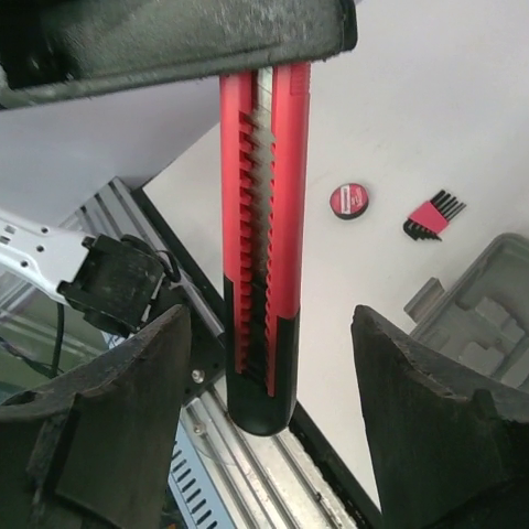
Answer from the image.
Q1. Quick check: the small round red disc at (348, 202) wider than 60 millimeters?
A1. No.

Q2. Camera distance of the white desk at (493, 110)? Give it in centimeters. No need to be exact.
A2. Depth: 48 centimeters.

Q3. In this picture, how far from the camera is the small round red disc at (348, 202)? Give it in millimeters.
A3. About 485 millimeters.

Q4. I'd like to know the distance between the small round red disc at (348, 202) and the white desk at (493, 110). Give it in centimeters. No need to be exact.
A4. I get 19 centimeters.

